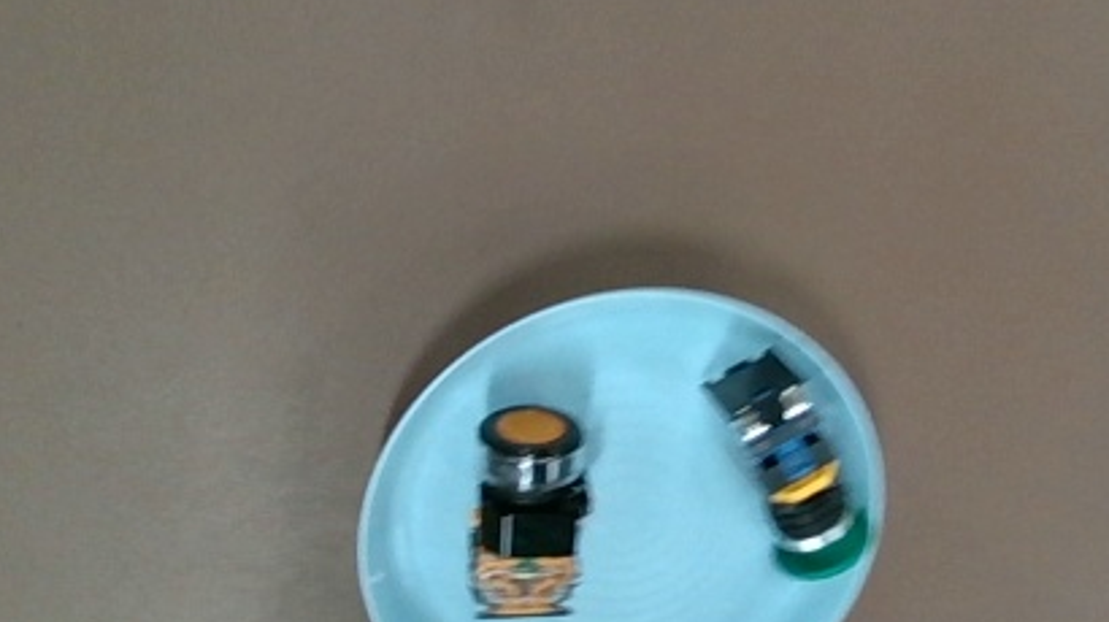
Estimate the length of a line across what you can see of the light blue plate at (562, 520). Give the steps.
Actual span ≈ 18.2 cm
Edges: (363, 520), (880, 520)
Span in the image = 880 - 363 = 517 px
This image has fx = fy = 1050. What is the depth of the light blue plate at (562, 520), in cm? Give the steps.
Distance = focal length · actual span / span in the image = 1050 · 18.2 / 517 = 37.0 cm
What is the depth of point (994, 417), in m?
0.41
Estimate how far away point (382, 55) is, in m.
0.31
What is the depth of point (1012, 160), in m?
0.38
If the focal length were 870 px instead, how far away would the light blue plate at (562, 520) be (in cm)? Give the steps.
Distance = focal length · actual span / span in the image = 870 · 18.2 / 517 = 30.6 cm
